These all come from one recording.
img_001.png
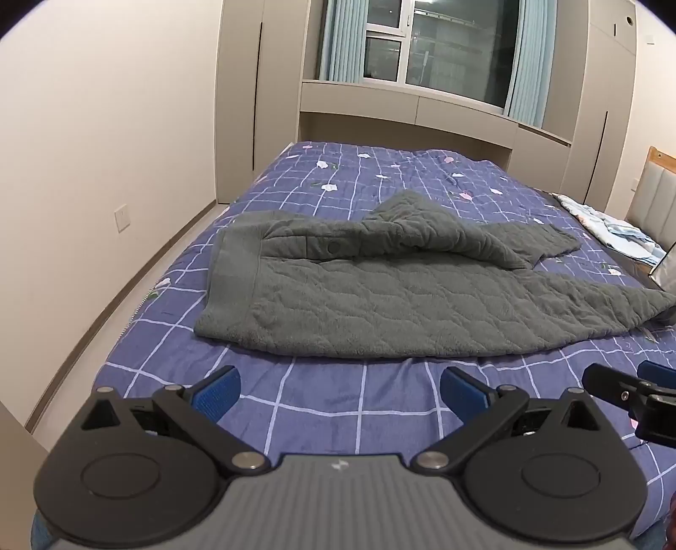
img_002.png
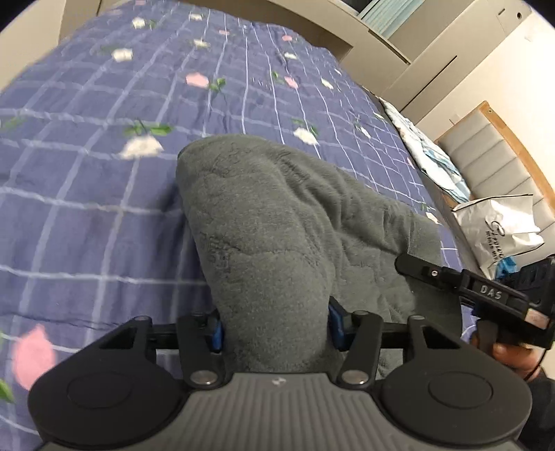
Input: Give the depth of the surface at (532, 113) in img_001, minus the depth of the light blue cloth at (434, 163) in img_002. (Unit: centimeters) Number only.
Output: 77.4
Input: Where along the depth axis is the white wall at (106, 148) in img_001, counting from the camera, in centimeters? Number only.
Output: 83.2
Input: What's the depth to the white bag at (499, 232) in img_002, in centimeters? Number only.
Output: 65.9
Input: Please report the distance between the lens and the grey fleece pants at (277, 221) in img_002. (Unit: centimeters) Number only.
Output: 13.9
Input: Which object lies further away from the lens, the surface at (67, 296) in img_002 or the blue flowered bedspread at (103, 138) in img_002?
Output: blue flowered bedspread at (103, 138) in img_002
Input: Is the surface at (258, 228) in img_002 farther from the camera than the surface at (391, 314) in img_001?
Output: No
